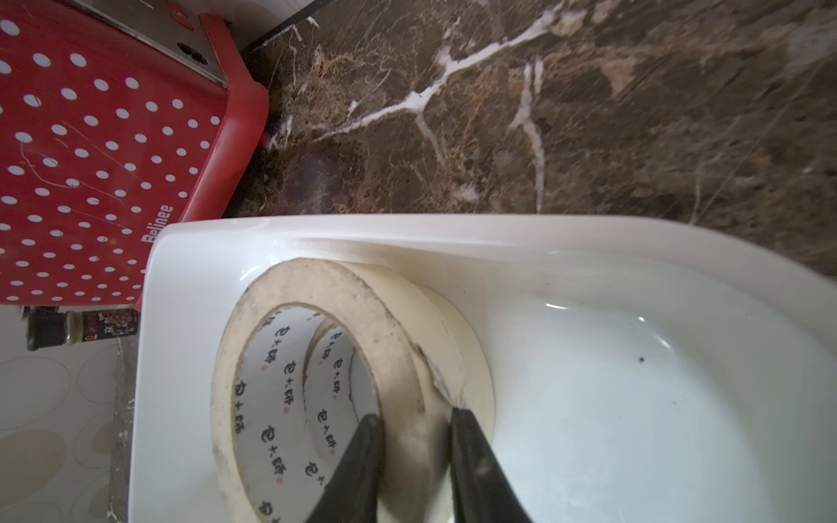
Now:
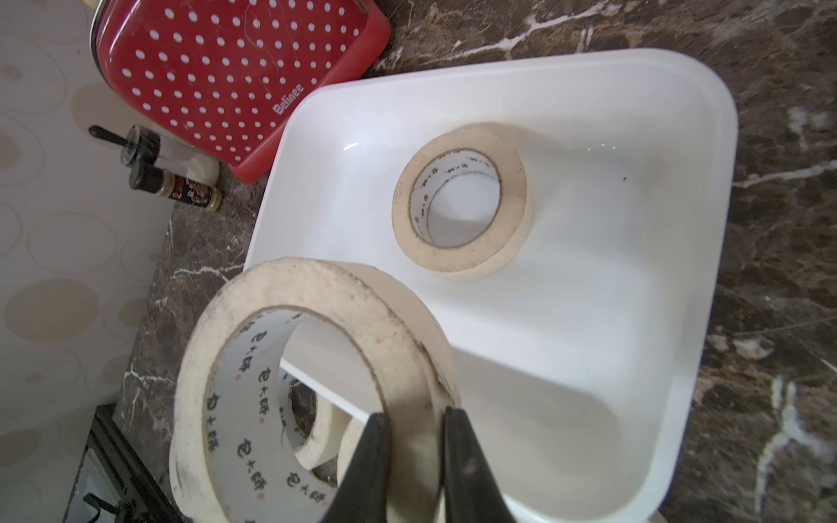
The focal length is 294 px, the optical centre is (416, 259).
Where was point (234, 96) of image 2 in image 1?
[77, 247]
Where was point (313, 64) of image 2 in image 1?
[170, 178]
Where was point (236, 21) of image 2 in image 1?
[15, 170]
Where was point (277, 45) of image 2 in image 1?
[102, 175]
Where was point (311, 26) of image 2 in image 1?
[141, 138]
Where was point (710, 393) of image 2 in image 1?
out of view
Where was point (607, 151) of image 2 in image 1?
[599, 307]
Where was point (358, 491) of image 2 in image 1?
on the gripper
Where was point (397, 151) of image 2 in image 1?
hidden
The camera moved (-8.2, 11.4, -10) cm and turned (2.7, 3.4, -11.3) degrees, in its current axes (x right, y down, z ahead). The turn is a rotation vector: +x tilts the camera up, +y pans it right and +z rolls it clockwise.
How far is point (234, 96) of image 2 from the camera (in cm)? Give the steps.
In image 1: (77, 247)
Lens distortion: small, but non-square pixels can throw off triangulation
Depth: about 32.1 cm
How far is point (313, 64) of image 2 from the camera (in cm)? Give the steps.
In image 1: (170, 178)
Lens distortion: small, but non-square pixels can throw off triangulation
Depth: about 32.8 cm
